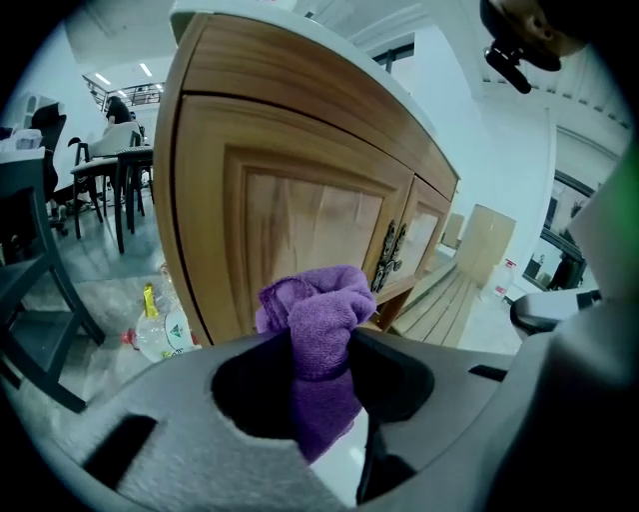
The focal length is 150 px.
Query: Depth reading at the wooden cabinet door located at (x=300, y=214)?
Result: Approximately 5.5 inches.
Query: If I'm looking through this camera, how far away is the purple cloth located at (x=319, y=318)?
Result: The purple cloth located at (x=319, y=318) sits about 3.1 inches away.
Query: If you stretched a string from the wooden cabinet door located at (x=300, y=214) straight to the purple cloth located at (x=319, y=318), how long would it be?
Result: Approximately 3.8 inches.
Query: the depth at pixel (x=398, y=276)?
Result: It's about 13.4 inches away.
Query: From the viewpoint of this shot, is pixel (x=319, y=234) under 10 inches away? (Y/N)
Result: Y
